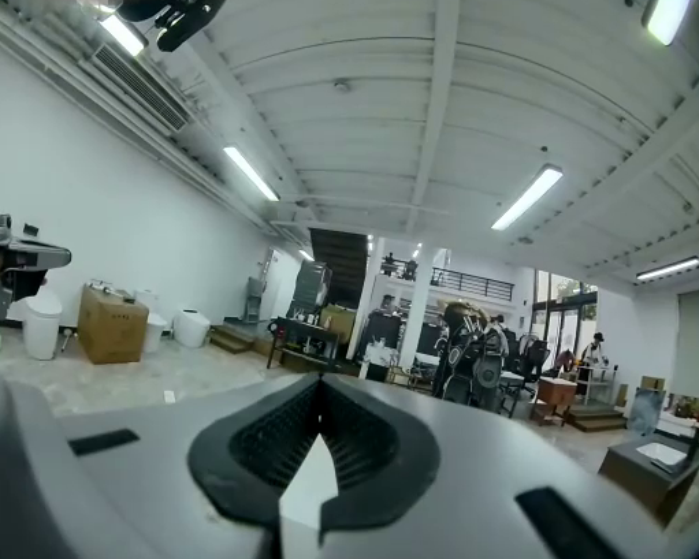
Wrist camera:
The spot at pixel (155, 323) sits 1.9 m from the camera.
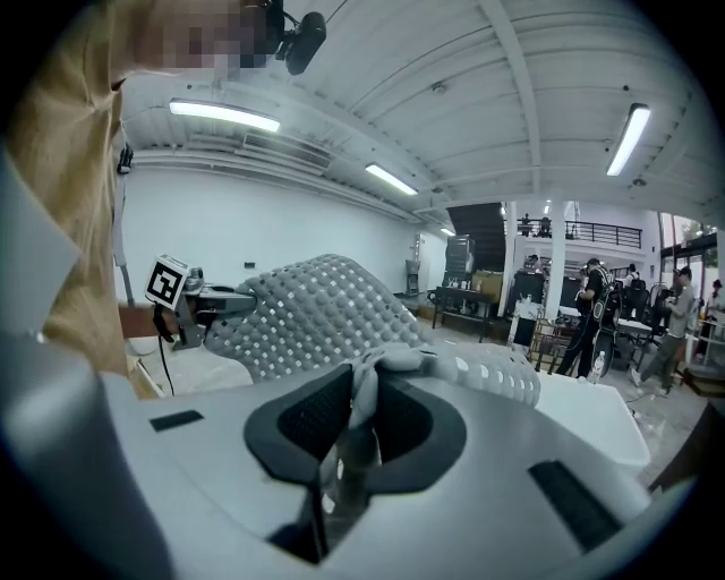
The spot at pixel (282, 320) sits 0.3 m from the camera.
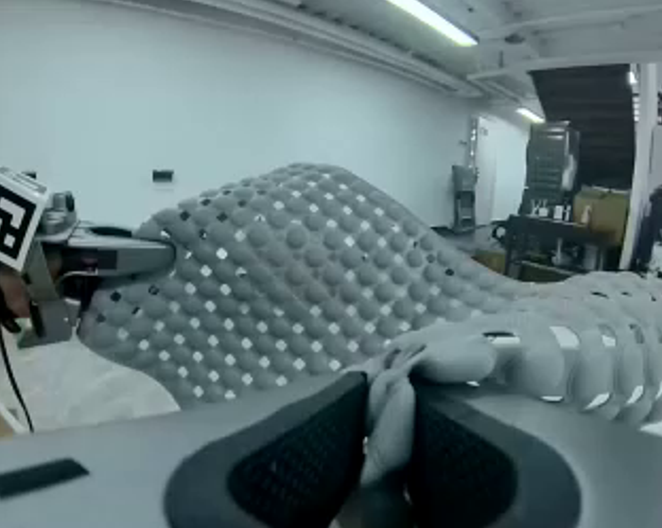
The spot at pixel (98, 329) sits 0.3 m from the camera.
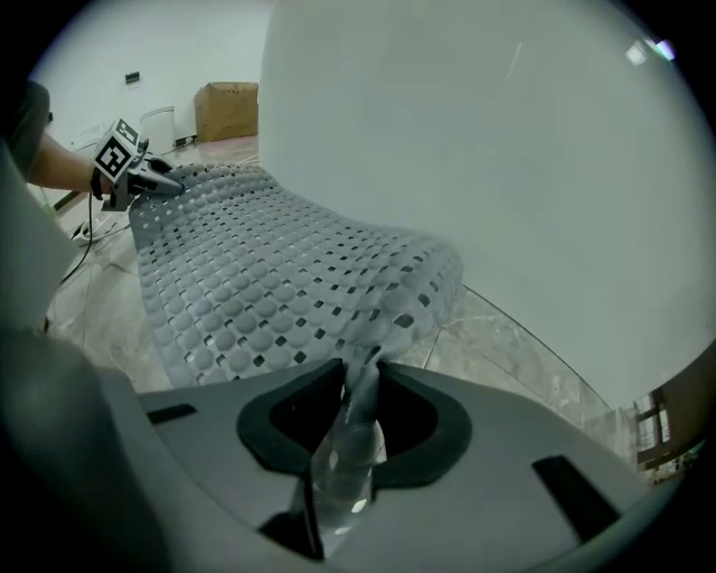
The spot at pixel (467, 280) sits 0.3 m from the camera.
